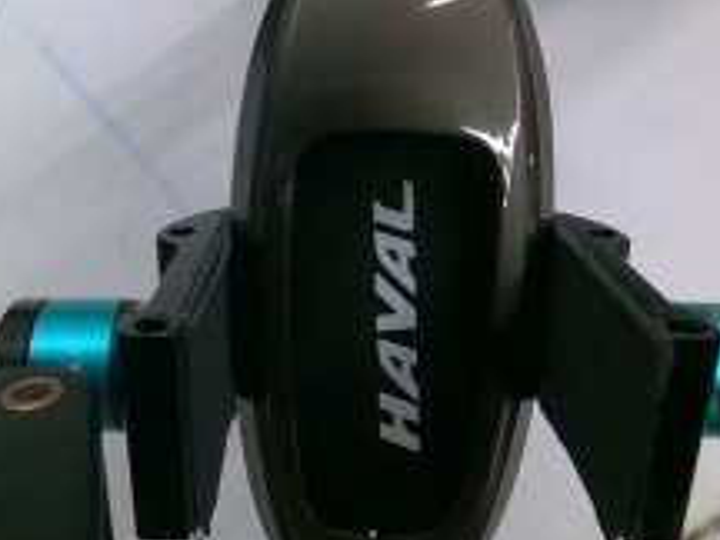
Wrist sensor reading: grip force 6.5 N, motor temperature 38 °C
Please report the distance between the lens and the spot at pixel (671,235).
=> 184 mm.
How far away from the viewer does the glossy Haval car key fob at (391,285) sit?
=> 82 mm.
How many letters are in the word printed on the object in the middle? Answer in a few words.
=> Five letters
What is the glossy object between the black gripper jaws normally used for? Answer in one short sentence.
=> It is normally used to lock and unlock a car remotely.
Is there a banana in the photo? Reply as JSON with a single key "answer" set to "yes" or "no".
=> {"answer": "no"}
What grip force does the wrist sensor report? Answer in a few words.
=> 6.5 N
Determine the distance from the spot at pixel (501,138) to the glossy Haval car key fob at (391,285).
=> 20 mm.
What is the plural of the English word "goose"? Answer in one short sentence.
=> The plural of "goose" is "geese".
